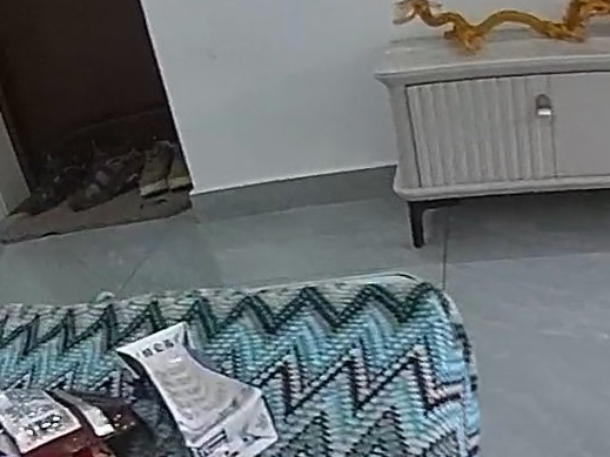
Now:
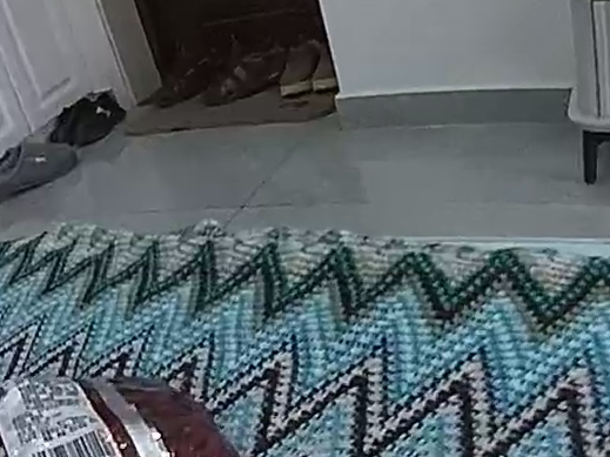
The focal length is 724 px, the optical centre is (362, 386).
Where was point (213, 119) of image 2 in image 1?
[80, 222]
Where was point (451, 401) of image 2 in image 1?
[277, 376]
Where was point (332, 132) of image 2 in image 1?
[189, 225]
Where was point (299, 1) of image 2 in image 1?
[152, 105]
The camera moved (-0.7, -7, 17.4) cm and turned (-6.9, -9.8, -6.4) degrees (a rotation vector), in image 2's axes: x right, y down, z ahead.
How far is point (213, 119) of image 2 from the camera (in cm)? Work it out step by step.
Same point in image 1: (80, 222)
Lens distortion: too large to triangulate
Depth by eye: about 204.0 cm
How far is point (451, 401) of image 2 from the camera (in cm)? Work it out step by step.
Same point in image 1: (277, 376)
Lens distortion: small
Corrected for the turn = (277, 376) rotated by (6.9, 9.8, 6.4) degrees = (407, 286)
Shift in y = 286 - 401 = -115 px
Pixels from centre = 286 - 386 = -100 px
Depth = (focal length * move down - pixels from centre * move ahead) / shift = (724 * (-7) - (-100) * 17.4) / (-115) = (-5068 - (-1740)) / (-115) = -3328 / (-115) = 28.9 cm
